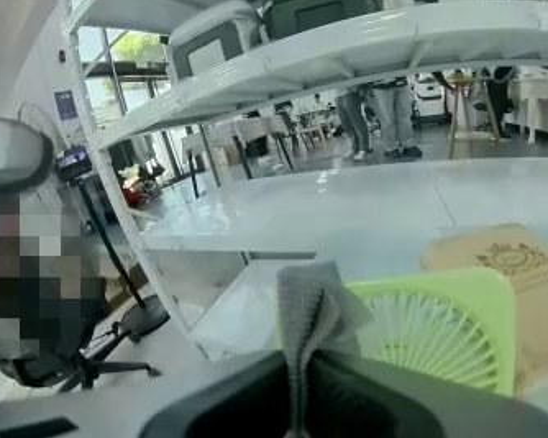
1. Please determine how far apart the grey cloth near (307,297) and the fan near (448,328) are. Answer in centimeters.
Approximately 7.8 cm.
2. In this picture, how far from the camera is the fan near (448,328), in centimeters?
Approximately 10.1 cm.
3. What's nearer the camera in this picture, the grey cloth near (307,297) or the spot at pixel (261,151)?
The grey cloth near (307,297).
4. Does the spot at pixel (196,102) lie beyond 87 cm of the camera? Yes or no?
No.
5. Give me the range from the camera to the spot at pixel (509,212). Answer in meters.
Approximately 0.381 m.
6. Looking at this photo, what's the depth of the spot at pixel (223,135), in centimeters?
Approximately 219.4 cm.
